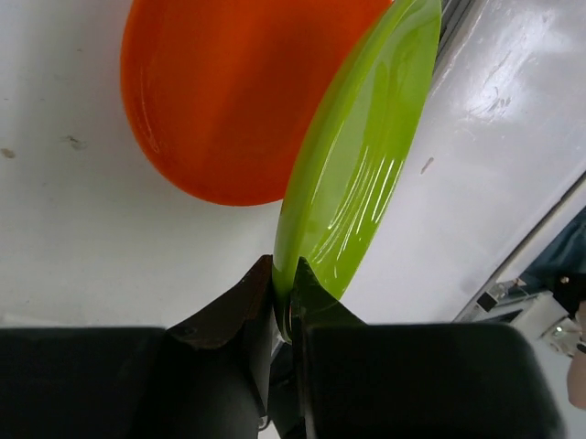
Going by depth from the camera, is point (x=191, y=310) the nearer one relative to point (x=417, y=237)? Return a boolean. True
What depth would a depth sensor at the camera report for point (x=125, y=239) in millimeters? 218
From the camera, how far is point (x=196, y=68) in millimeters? 169
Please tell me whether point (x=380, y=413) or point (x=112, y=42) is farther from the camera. point (x=112, y=42)
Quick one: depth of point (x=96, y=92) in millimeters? 161
